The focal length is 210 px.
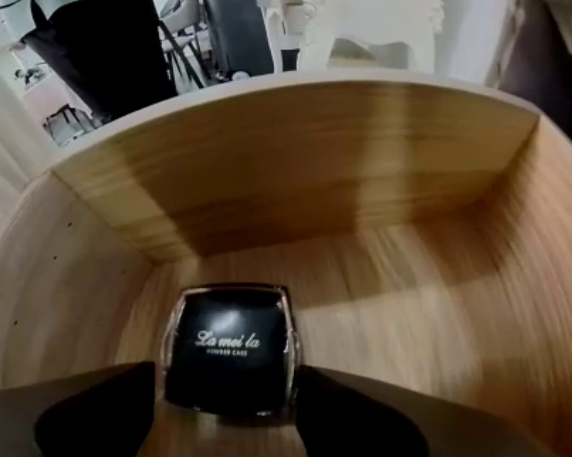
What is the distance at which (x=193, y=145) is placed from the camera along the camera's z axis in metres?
0.075

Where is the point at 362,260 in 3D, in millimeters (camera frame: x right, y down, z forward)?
(46, 18, 129)

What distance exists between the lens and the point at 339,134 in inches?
3.35

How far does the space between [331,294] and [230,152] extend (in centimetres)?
9.0

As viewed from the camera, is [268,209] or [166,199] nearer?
[166,199]

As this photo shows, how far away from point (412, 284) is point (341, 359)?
0.059m

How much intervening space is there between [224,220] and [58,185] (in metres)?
0.085

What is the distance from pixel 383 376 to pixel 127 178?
0.153 metres

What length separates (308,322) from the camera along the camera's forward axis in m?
0.111

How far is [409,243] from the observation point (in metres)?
0.134

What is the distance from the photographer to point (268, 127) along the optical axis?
0.077 metres

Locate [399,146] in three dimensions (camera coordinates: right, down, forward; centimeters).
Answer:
(5.1, -3.6, 9.4)

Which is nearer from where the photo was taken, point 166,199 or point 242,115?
point 242,115

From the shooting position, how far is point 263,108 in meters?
0.070

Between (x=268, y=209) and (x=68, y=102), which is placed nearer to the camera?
(x=268, y=209)

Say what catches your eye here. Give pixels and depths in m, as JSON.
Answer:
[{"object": "round wooden drawer", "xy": [412, 264], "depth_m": 0.126}, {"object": "black powder case", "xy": [229, 349], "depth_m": 0.075}]

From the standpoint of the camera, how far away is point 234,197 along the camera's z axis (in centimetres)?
10.2

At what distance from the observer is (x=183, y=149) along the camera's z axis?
0.075m
